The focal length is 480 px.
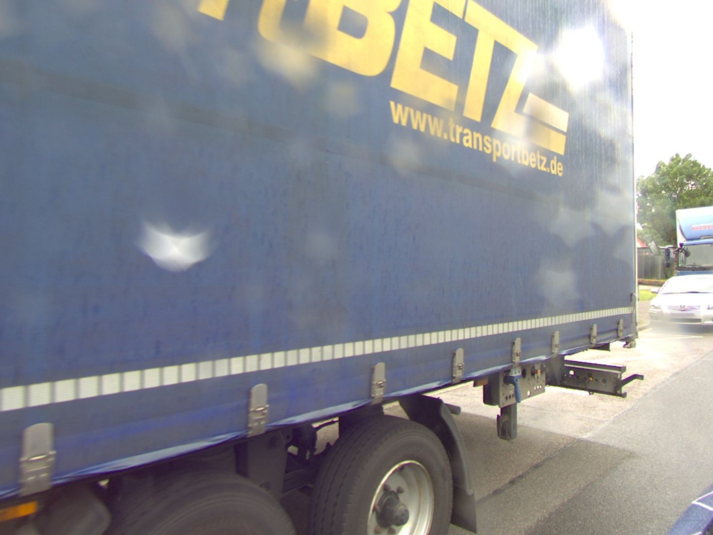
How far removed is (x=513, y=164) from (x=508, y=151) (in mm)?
92

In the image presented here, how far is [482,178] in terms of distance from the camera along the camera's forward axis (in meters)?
2.50

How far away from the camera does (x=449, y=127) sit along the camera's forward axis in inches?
81.4

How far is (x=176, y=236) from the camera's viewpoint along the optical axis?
119cm

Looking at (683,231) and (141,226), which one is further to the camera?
(683,231)

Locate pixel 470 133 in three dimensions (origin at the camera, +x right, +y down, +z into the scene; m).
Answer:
(0.56, -0.63, 2.42)

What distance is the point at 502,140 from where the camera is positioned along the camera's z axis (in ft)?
8.72

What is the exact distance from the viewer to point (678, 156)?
42791mm

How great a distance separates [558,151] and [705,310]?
39.8 feet

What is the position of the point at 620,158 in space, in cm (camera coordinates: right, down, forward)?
(206, -82, 396)

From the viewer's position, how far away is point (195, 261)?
3.94 ft

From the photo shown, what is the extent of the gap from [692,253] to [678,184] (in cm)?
3044

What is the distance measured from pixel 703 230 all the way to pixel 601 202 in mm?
16839

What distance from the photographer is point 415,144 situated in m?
2.14

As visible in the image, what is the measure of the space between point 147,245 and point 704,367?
906cm

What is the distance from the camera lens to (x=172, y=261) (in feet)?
3.92

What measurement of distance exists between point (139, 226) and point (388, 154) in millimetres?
975

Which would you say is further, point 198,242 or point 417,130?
point 417,130

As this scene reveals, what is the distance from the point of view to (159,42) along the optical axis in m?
1.18

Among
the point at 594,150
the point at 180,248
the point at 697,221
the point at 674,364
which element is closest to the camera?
the point at 180,248

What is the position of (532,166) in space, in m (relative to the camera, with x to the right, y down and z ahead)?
(1.02, -0.57, 2.91)

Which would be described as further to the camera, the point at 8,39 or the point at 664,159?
the point at 664,159

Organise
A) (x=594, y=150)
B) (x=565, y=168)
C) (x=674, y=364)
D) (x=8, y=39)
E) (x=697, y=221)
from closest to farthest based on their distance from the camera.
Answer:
(x=8, y=39), (x=565, y=168), (x=594, y=150), (x=674, y=364), (x=697, y=221)
